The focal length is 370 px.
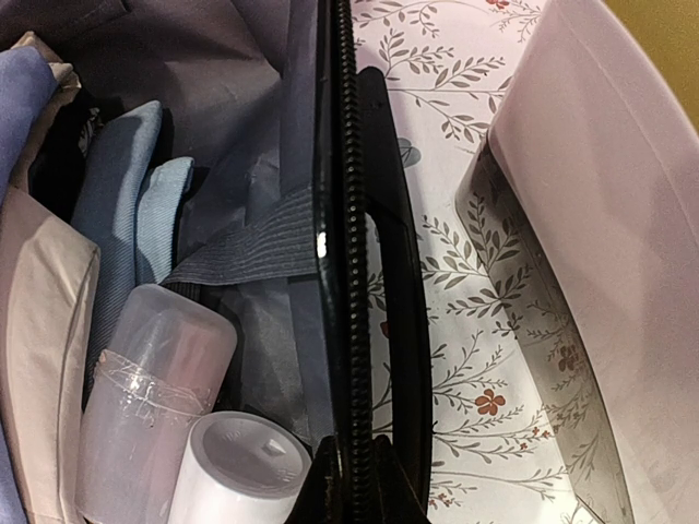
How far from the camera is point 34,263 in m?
0.10

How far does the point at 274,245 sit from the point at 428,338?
0.09 metres

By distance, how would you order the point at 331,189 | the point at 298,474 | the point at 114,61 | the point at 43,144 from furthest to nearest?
the point at 114,61 → the point at 43,144 → the point at 298,474 → the point at 331,189

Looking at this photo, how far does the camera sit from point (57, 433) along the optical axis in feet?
0.30

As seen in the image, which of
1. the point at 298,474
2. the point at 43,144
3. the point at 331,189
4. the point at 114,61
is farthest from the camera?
the point at 114,61

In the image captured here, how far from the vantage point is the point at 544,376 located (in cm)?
15.2

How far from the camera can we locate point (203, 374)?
0.12m

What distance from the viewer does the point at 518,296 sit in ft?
0.50

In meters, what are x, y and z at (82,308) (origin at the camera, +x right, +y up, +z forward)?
(-0.099, -0.018, 0.112)

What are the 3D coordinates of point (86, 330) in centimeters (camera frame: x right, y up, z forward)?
(-9.8, -2.6, 11.2)

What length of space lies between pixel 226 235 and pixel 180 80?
0.412 feet

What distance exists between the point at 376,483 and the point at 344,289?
0.137 feet

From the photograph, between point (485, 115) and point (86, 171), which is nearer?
point (86, 171)

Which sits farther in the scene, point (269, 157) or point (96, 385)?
point (269, 157)

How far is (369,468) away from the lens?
0.225 feet

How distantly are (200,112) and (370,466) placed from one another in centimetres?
19.8

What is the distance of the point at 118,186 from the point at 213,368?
10.1 centimetres

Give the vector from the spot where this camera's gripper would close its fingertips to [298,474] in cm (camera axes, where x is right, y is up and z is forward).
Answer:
(-1.8, -1.5, 1.0)

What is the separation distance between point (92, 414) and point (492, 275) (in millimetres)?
182

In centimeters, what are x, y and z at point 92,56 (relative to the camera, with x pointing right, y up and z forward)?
(-15.6, 12.3, 16.3)

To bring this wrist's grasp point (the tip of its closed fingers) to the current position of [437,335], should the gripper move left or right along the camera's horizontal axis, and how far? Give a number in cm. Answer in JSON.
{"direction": "right", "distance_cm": 4.0}

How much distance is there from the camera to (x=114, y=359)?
10.9 centimetres

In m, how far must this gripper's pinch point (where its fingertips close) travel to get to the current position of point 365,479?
0.03

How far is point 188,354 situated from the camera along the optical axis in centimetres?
11.8

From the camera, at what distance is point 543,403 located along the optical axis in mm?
165

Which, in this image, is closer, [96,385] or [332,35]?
[332,35]

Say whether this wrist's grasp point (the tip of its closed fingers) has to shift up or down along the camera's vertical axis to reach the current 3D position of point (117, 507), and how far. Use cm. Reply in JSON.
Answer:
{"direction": "down", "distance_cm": 3.8}
